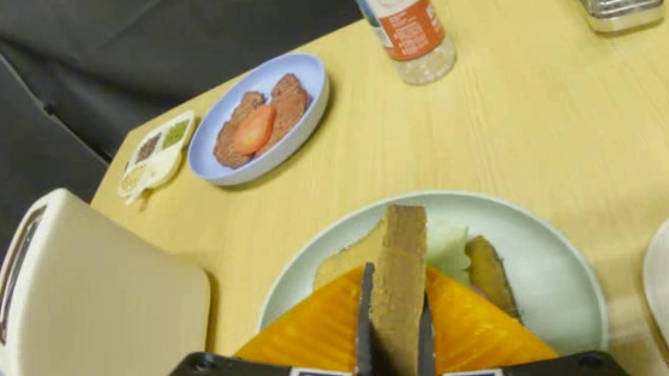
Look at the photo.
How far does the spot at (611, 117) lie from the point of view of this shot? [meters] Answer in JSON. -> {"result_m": 0.218}
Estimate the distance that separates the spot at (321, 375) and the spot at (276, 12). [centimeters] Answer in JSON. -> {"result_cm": 68.6}
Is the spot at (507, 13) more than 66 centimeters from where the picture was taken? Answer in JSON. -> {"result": false}
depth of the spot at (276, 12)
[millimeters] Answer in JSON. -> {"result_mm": 625}
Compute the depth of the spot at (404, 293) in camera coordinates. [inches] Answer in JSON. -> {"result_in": 4.6}
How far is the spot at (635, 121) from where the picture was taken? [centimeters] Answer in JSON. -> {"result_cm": 20.3}
